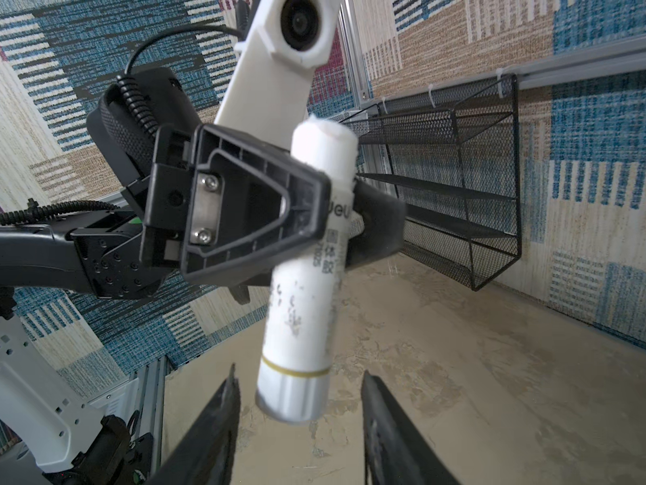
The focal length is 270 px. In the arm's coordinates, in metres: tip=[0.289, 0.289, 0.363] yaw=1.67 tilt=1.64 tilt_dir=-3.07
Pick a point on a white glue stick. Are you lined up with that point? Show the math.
White glue stick: pixel (296, 327)
Where the gripper would land, going straight down: (299, 395)
Error right in the picture: about 0.007 m
Error up in the picture: about 0.000 m
Picture right, in the arm's axes = (cos(yaw), sin(yaw)) = (cos(1.67), sin(1.67)) = (-0.099, 0.995)
Picture up, in the arm's axes = (-sin(yaw), cos(yaw)) = (-0.995, -0.099)
Move = error right * picture right + error up * picture up = 0.007 * (-0.099, 0.995) + 0.000 * (-0.995, -0.099) = (-0.001, 0.007) m
New position = tip + move = (0.289, 0.289) + (-0.001, 0.007) = (0.288, 0.296) m
Length of the move = sqrt((-0.001)^2 + 0.007^2) = 0.007 m
Lined up (within 0.02 m)? 0.007 < 0.02, so yes
